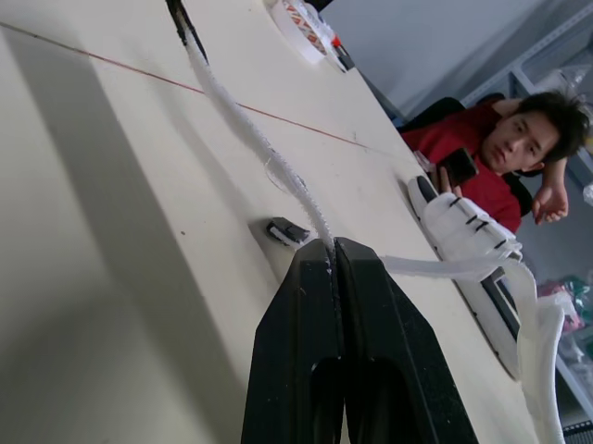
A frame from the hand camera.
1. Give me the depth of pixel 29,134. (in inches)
Around 3.8 inches.
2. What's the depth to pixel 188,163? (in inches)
Roughly 5.6 inches.
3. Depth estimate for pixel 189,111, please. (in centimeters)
16.4 centimeters.
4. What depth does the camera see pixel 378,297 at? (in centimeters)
Close to 6.9 centimeters.
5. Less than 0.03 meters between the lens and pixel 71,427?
no
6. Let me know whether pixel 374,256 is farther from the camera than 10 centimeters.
no
